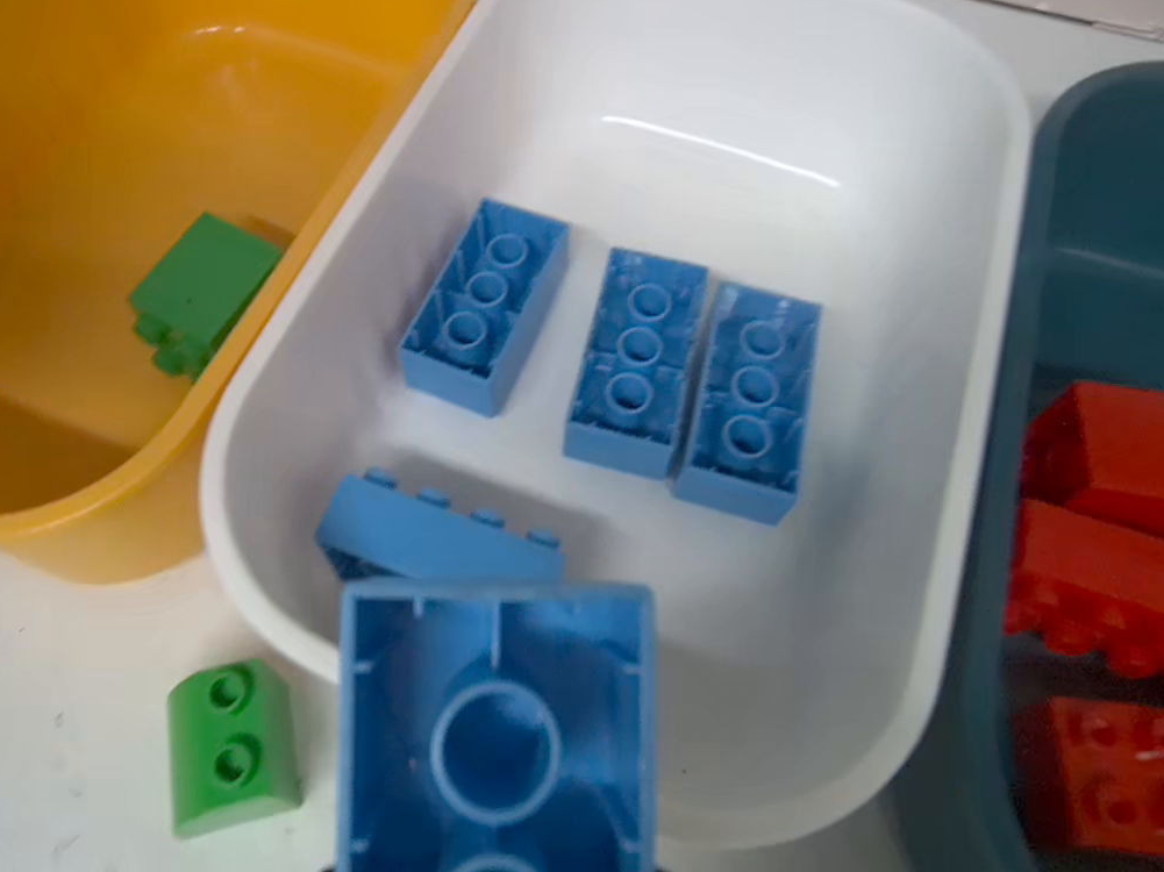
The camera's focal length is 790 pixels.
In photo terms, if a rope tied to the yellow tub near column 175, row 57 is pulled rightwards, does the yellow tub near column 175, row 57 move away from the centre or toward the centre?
toward the centre
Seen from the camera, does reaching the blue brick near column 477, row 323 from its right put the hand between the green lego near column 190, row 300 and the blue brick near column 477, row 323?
no
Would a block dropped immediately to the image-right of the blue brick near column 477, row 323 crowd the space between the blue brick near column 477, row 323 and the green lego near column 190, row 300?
no
